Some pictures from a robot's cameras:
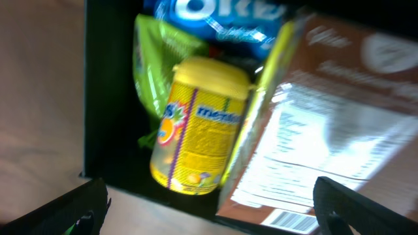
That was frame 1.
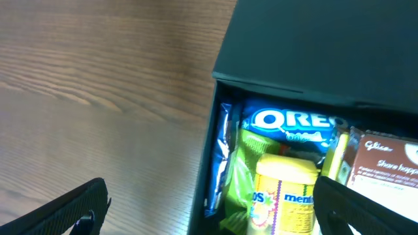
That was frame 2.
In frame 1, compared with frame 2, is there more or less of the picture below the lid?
more
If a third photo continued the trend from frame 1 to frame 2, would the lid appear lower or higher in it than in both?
lower
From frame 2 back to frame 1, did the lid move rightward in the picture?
no
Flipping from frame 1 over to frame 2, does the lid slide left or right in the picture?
right
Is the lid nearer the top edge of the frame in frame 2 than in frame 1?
no
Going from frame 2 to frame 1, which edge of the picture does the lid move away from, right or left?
right
